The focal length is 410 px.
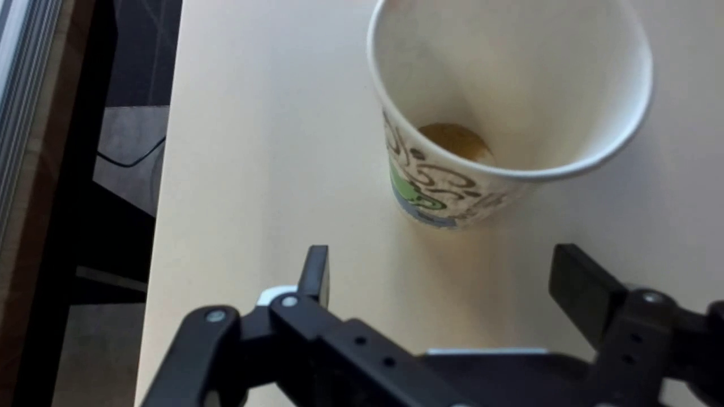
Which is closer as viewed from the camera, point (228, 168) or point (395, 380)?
point (395, 380)

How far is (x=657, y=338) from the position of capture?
8.9 centimetres

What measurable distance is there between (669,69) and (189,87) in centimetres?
30.0

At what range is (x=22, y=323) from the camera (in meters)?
0.370

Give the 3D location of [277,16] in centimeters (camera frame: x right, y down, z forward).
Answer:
(-5.7, -12.5, 27.2)

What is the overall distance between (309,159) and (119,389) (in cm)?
108.9

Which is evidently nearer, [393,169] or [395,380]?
[395,380]

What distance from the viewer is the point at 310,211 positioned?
0.765 ft

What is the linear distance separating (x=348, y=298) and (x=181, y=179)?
0.118 m

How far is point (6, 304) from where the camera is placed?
353 millimetres

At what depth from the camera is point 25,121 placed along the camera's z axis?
1.281 ft

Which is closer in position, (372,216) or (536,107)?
(536,107)

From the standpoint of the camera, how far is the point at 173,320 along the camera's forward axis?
0.707 ft

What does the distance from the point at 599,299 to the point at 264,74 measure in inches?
8.62

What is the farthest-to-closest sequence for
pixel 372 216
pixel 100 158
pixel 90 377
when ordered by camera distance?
pixel 100 158 → pixel 90 377 → pixel 372 216

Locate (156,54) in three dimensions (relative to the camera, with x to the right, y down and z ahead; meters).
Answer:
(-0.655, -0.479, 1.309)

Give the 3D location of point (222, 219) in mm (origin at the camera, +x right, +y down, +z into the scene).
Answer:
(-80, 7, 232)

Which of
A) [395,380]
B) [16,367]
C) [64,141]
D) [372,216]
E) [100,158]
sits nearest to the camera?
[395,380]

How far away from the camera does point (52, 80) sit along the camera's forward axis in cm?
41.4

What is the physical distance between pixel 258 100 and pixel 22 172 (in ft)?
0.924

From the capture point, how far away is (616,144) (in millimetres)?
119

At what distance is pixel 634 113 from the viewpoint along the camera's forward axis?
0.408 ft

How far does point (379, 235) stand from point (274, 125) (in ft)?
0.302
